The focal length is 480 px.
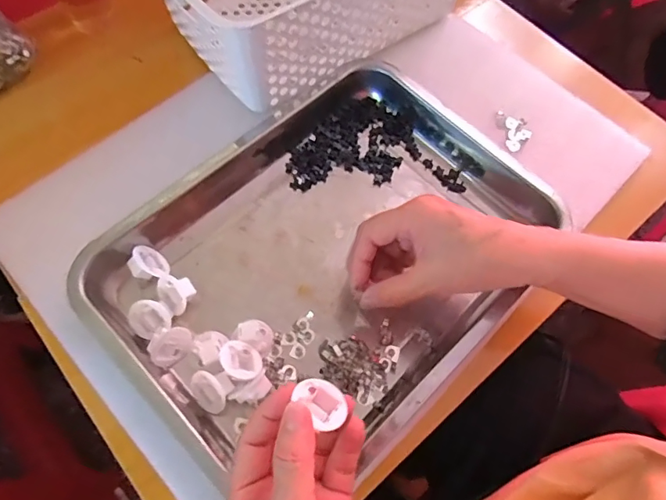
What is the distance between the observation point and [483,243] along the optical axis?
0.329 metres

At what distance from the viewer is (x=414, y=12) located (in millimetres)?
519

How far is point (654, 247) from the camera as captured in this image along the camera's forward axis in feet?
1.123

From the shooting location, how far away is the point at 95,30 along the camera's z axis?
1.813ft

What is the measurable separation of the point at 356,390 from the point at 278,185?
0.679 feet

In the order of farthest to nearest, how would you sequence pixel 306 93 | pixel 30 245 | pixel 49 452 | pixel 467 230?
pixel 49 452, pixel 306 93, pixel 30 245, pixel 467 230

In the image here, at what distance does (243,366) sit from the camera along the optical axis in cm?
38.2

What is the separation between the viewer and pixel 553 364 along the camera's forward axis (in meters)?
0.464

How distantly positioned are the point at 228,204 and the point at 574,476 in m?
0.362

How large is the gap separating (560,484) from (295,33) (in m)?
0.427

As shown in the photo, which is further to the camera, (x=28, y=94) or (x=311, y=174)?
(x=28, y=94)

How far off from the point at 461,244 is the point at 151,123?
0.345 meters

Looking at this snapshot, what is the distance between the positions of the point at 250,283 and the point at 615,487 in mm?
310

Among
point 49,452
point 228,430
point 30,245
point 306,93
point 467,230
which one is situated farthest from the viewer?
point 49,452

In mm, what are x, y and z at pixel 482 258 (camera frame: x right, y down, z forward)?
(102, 6, 328)

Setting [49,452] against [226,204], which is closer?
[226,204]

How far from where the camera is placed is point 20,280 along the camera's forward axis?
16.50 inches

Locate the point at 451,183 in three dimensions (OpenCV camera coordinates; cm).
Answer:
(11.7, -6.5, 47.2)

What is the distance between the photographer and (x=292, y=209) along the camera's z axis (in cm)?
45.8

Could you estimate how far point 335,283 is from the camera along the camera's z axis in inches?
16.71

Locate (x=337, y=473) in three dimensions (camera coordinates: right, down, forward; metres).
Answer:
(0.003, 0.141, 0.302)

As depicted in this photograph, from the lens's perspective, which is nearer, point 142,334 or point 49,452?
point 142,334

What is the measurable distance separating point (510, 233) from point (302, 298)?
0.593 feet
